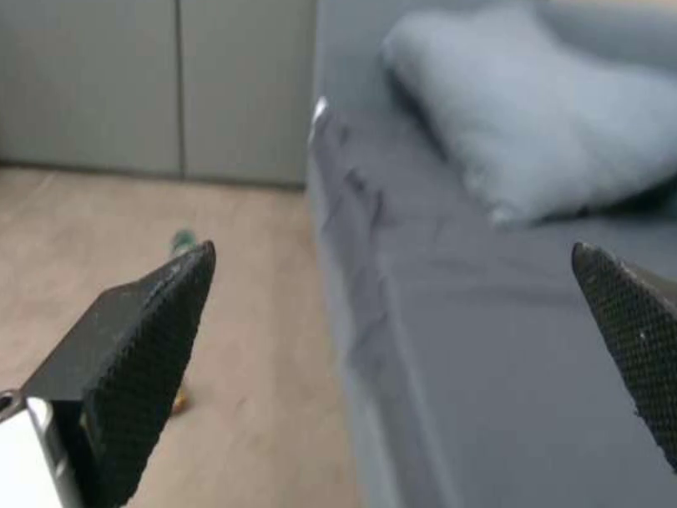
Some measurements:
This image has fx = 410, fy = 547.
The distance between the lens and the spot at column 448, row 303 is 0.451m.
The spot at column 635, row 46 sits 0.920m from the camera.
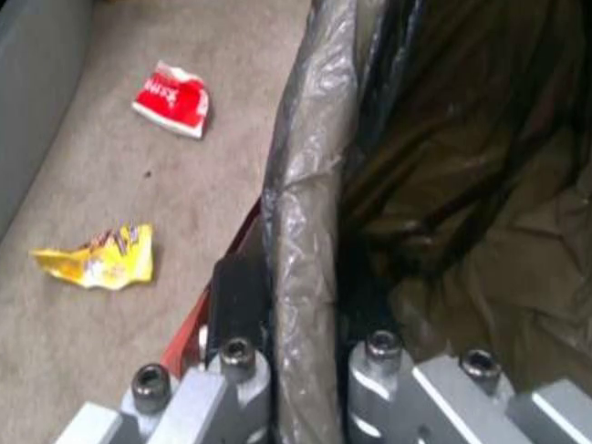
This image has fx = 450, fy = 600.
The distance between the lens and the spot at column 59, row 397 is 0.636m.
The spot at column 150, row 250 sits 0.720m from the camera.
